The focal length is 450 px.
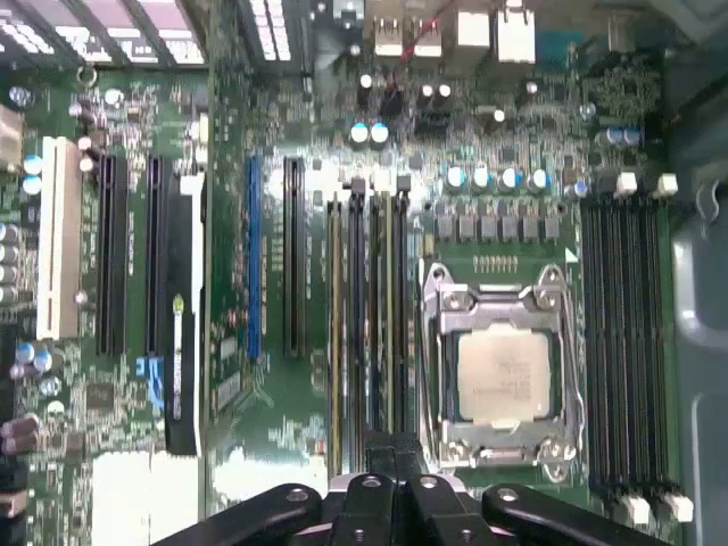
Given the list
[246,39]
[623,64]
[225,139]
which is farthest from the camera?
[623,64]

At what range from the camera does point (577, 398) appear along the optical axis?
8.32 inches

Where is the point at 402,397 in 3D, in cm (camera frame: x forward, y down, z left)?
(20.7, 5.4, -1.8)

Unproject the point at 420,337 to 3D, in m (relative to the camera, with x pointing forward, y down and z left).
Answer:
(0.210, 0.027, -0.027)

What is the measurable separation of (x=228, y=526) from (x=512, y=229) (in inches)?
6.75

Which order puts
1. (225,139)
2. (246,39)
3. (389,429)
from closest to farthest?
(225,139) < (246,39) < (389,429)

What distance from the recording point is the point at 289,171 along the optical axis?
20.7cm

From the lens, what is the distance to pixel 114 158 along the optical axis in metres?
0.198

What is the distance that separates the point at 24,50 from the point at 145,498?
0.655ft

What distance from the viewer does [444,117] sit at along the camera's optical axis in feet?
0.687

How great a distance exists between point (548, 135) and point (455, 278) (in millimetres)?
86

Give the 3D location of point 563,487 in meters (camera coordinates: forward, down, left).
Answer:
(0.212, 0.099, -0.096)

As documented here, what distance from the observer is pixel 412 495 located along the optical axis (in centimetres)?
11.0

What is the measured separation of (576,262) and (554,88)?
8.8cm

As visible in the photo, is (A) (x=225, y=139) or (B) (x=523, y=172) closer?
(A) (x=225, y=139)

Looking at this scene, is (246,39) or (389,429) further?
(389,429)

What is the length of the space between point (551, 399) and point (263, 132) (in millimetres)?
184

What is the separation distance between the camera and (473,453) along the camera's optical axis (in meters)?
0.206

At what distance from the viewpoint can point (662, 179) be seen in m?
0.206

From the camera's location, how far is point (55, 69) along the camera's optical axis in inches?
8.14

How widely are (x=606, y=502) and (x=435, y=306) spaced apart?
0.121 meters

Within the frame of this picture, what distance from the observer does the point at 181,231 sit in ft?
0.455

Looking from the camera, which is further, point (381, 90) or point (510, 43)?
point (381, 90)
